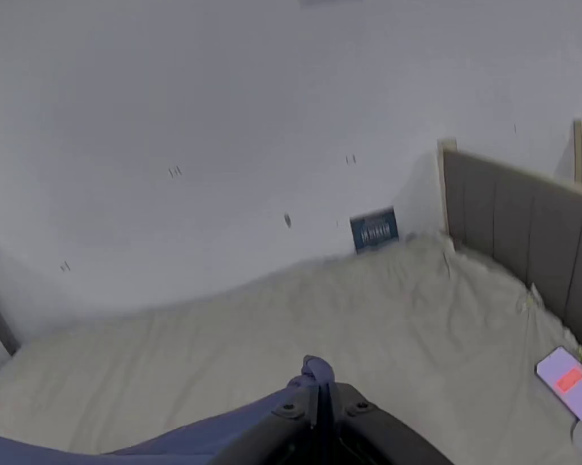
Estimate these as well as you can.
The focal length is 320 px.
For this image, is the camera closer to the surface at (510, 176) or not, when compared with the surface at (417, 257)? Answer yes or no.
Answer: yes
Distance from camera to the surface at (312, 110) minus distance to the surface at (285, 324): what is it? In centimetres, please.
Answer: ~16.6 cm
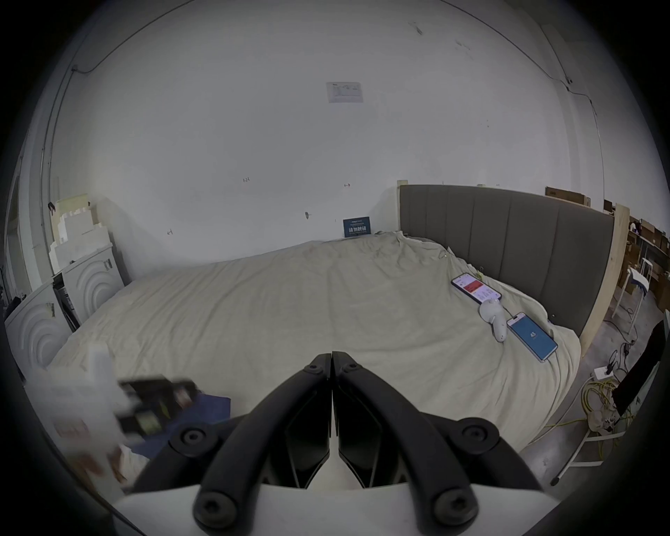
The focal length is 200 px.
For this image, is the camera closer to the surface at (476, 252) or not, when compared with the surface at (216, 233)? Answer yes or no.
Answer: yes
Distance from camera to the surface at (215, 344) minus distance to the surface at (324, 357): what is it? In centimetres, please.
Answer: ~32.7 cm
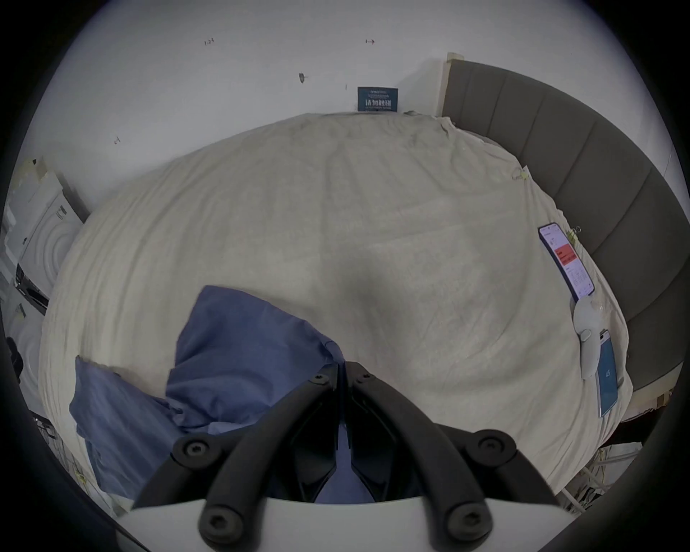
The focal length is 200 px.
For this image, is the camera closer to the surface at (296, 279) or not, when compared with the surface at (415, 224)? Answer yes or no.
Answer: yes
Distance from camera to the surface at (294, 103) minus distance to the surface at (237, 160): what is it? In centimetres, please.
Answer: ~19.0 cm
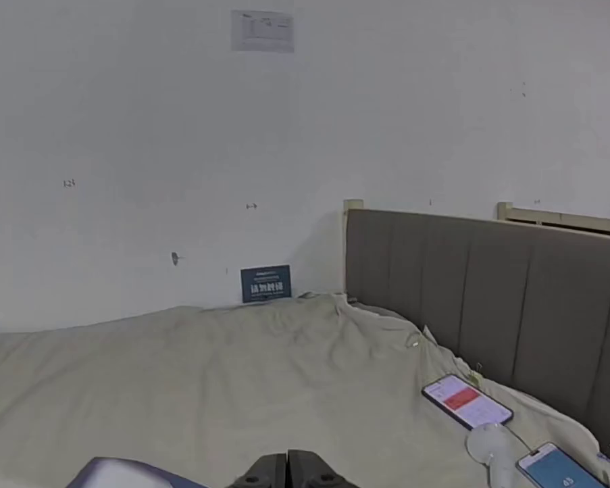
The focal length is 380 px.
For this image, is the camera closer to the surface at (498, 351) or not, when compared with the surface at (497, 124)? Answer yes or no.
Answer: yes
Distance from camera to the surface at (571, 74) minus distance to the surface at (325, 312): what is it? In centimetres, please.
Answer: ~69.6 cm
